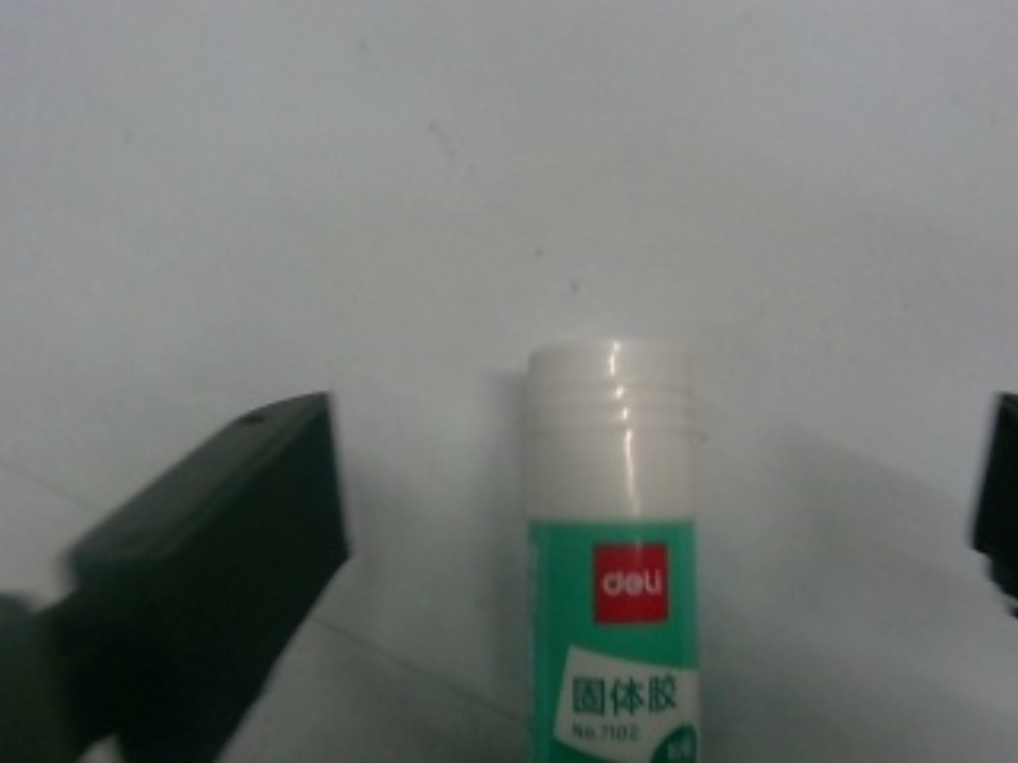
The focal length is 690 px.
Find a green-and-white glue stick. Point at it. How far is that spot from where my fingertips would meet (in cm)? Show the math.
Where the fingertips would meet: pixel (648, 421), depth ~ 11.2 cm
Green-and-white glue stick: pixel (612, 437), depth ~ 9.6 cm
Forward = object depth - fingertip depth = 9.6 - 11.2 = -1.6 cm
Right of the fingertips ~ -0.6 cm
Down from the fingertips ~ 0.1 cm
Total distance = sqrt(forward**2 + right**2 + down**2) = sqrt((-1.6)**2 + (-0.6)**2 + 0.1**2) = 1.7 cm
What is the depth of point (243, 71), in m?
0.131
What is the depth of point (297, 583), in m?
0.079
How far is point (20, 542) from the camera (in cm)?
11.5
